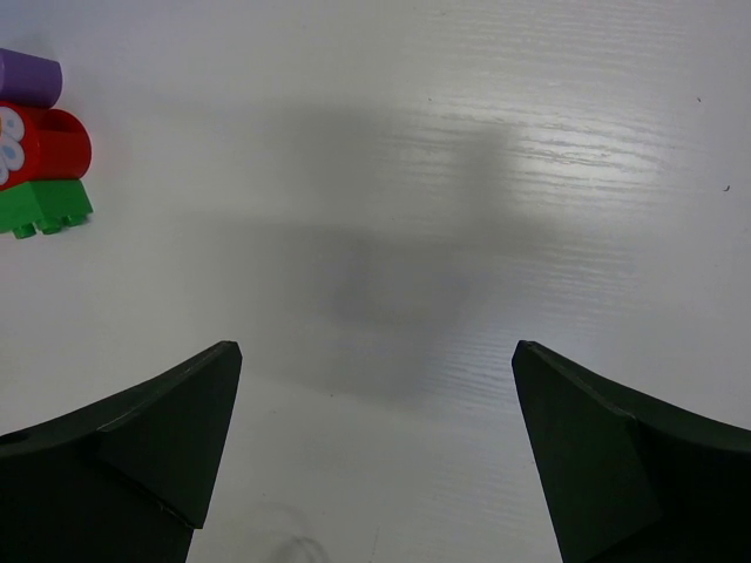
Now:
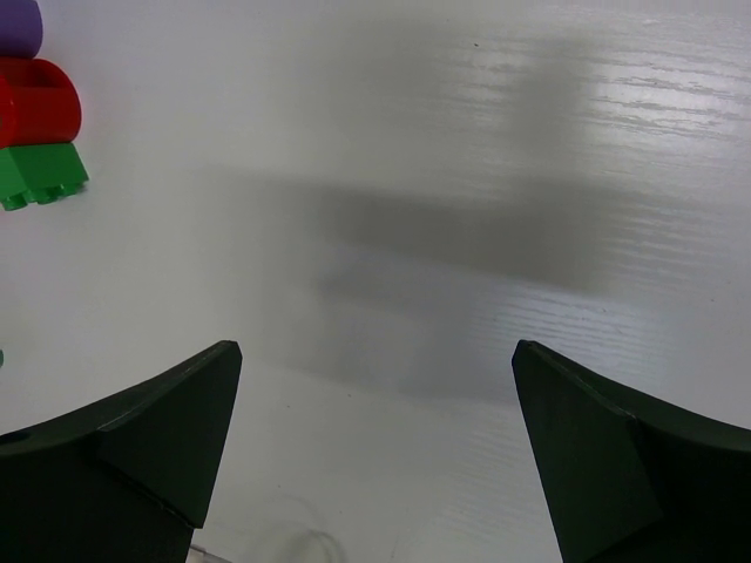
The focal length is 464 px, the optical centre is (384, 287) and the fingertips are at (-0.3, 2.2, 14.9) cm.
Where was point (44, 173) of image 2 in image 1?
[56, 204]
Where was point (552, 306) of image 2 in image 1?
[505, 325]
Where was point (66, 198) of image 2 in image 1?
[69, 229]
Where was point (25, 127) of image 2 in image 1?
[43, 164]
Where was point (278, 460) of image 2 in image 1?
[265, 467]
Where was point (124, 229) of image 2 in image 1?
[124, 256]
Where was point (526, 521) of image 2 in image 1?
[497, 519]
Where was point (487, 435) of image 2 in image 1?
[456, 440]
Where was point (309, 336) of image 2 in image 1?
[296, 348]
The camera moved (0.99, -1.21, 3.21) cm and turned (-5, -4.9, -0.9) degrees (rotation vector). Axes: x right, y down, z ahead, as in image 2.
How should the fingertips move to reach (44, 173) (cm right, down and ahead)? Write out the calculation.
Same point in image 1: (56, 204)
Lens distortion: small
With the camera's turn undone = (56, 204) rotated by (5, 4.9, 0.9) degrees = (108, 162)
Disparity in x = 108 − 44 = 64 px
Pixels from centre = 108 − 384 = -276 px
Depth = (focal length × move right − pixels from centre × move ahead) ÷ disparity = (464 × 0.99 − (-276) × 3.21) ÷ 64 = (459.36 − (-885.96)) ÷ 64 = 1345.32 ÷ 64 = 21.0 cm
Right of the camera ≈ -15.7 cm
Down from the camera ≈ -5.2 cm
From the fingertips = (right, down, depth) − fingertips = (-15.7, -5.2, 21.0) − (-0.3, 2.2, 14.9) = (-15.4, -7.4, 6.1) cm
Would closing now pinch that exact spot? no
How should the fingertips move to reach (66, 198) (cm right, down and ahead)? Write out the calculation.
Same point in image 1: (69, 229)
Lens distortion: small
With the camera's turn undone = (69, 229) rotated by (5, 4.9, 0.9) degrees = (121, 187)
Disparity in x = 121 − 66 = 55 px
Pixels from centre = 121 − 384 = -263 px
Depth = (focal length × move right − pixels from centre × move ahead) ÷ disparity = (464 × 0.99 − (-263) × 3.21) ÷ 55 = (459.36 − (-844.23)) ÷ 55 = 1303.59 ÷ 55 = 23.7 cm
Right of the camera ≈ -16.5 cm
Down from the camera ≈ -4.6 cm
From the fingertips = (right, down, depth) − fingertips = (-16.5, -4.6, 23.7) − (-0.3, 2.2, 14.9) = (-16.2, -6.8, 8.8) cm
Would closing now pinch that exact spot? no
